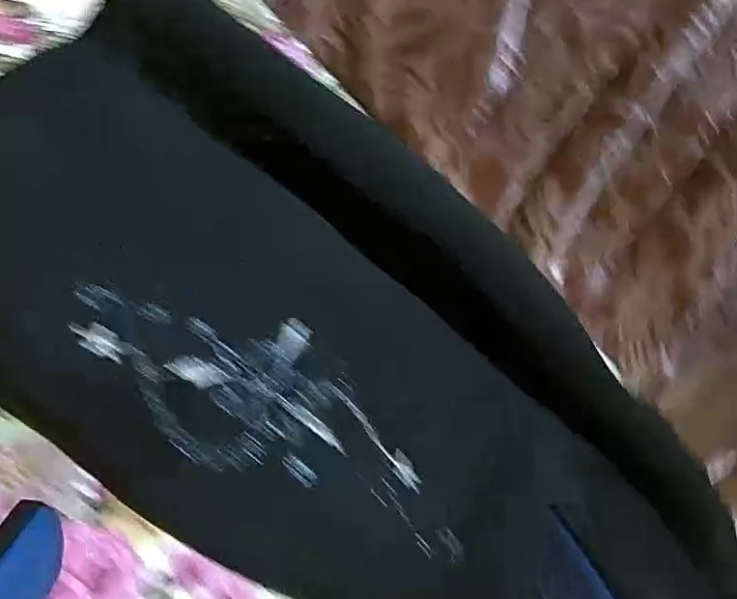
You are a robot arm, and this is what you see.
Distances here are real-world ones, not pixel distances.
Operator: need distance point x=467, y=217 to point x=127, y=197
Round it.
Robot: 18 cm.
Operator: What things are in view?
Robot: Black fabric with a pale design, a pink and white floral surface, a brown textured material and blue-and-black gripper tips.
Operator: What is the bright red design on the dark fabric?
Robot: The design isn't red; it is a whitish-grey pattern too blurred to make out.
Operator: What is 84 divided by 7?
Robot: 12
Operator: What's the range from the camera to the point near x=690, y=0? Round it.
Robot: 39 cm.
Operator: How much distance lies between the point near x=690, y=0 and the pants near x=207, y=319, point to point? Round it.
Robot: 45 cm.
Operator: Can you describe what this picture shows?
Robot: A blurry close-up shows a black piece of fabric with a pale printed design, lying on a floral surface next to something brown and furry-looking.
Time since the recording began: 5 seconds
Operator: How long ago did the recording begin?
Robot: 5 seconds
